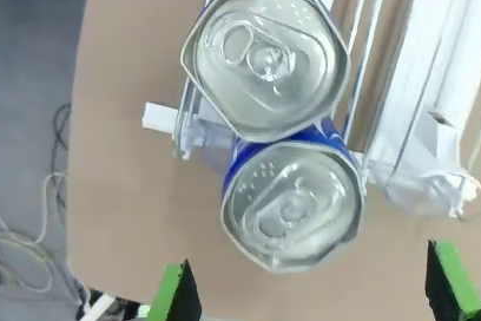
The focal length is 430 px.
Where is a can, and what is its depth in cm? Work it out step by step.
Position in the image: (263, 52)
Edge pixels: (209, 102), (328, 13)
Apparent size = √((328 − 209)² + (102 − 13)²) = 149 px
Real size ≈ 4.7 cm
Depth = focal length × real size / apparent size = 430 × 4.7 / 149 = 13.6 cm
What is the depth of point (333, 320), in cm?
34.8
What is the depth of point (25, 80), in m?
1.139
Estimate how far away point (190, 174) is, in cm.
29.3
